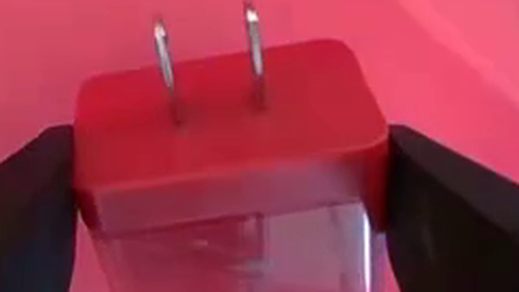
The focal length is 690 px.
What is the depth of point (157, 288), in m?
0.105
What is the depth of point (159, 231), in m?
0.097
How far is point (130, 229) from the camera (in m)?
0.096
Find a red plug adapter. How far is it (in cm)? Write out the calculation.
Pixel: (231, 153)
Edge pixels: (86, 217), (384, 175)
Size in pixels = √((384 - 86)² + (217 - 175)²) = 301 px
True size ≈ 4.1 cm
Depth = focal length · true size / size in pixels = 690 · 4.1 / 301 = 9.4 cm
